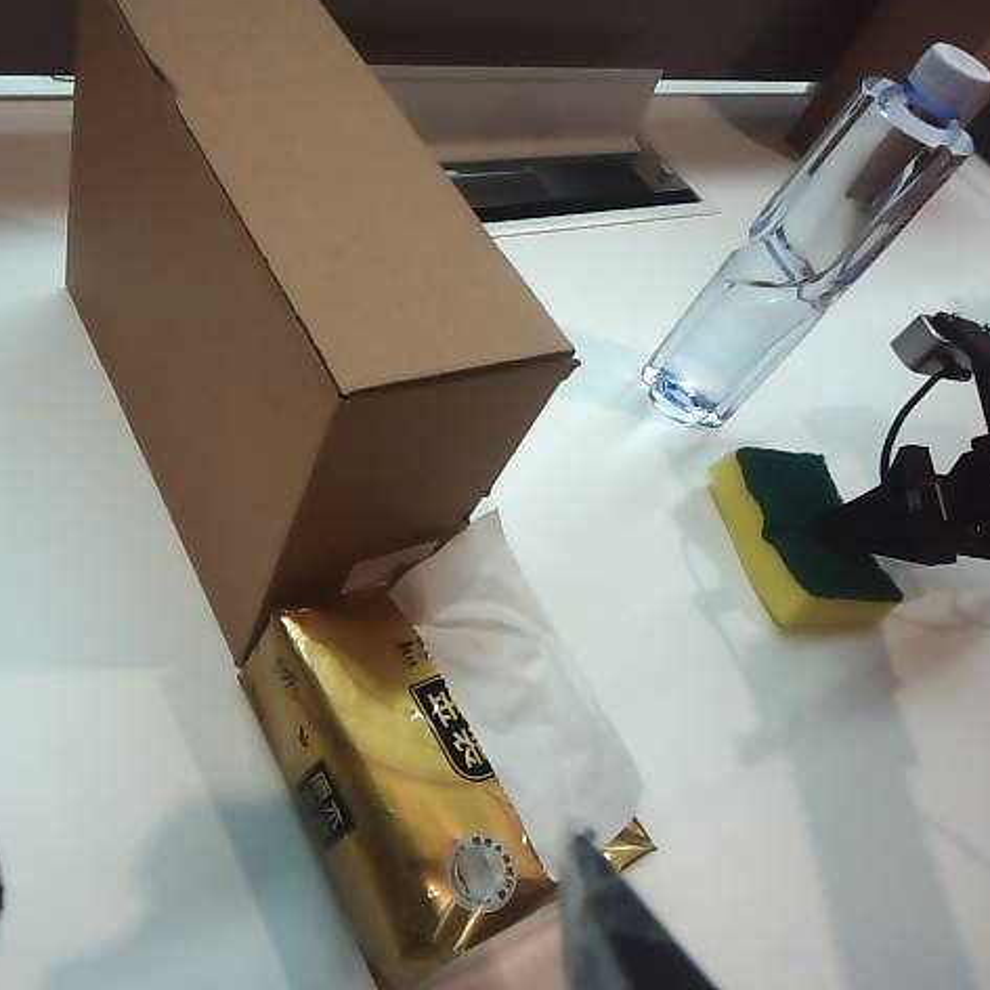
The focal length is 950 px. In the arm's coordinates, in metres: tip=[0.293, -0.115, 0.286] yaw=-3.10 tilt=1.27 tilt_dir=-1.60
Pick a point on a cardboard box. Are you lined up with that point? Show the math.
Cardboard box: pixel (332, 361)
Spot straight below the gripper: below the image
Gap right in the image ~ 0.015 m
Gap up in the image ~ 0.178 m
Image right, in the arm's axes = (cos(yaw), sin(yaw)) = (cos(-3.10), sin(-3.10)) = (-0.999, -0.042)
Image up, in the arm's axes = (-sin(yaw), cos(yaw)) = (0.042, -0.999)
Move = gap right * image right + gap up * image up = 0.015 * (-0.999, -0.042) + 0.178 * (0.042, -0.999) = (-0.008, -0.178) m
New position = tip + move = (0.293, -0.115) + (-0.008, -0.178) = (0.285, -0.293) m
Distance to move = sqrt((-0.008)**2 + (-0.178)**2) = 0.178 m
Lined up (within 0.02 m)? 0.178 >= 0.02, so no
